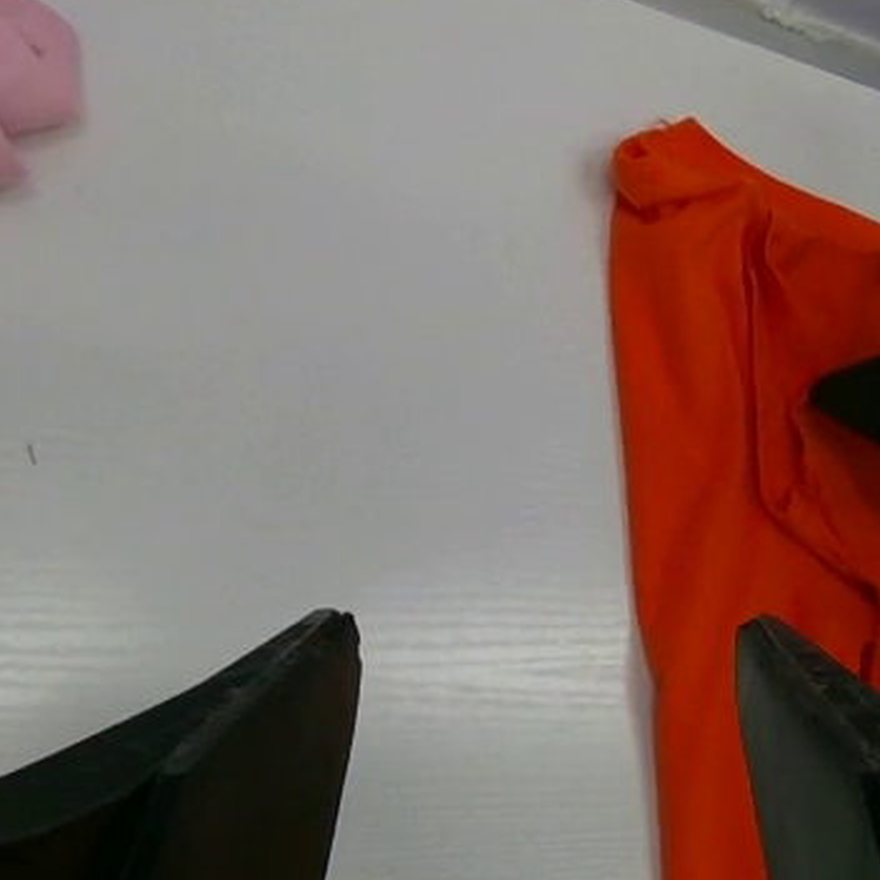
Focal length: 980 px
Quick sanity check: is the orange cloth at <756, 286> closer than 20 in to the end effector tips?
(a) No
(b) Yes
b
